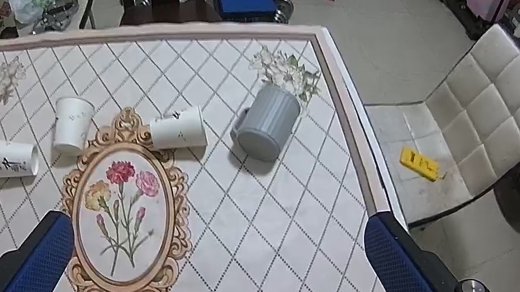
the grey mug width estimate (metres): 0.090
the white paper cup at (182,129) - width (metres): 0.055
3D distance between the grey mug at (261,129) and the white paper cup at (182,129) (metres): 0.125
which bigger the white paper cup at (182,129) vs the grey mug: grey mug
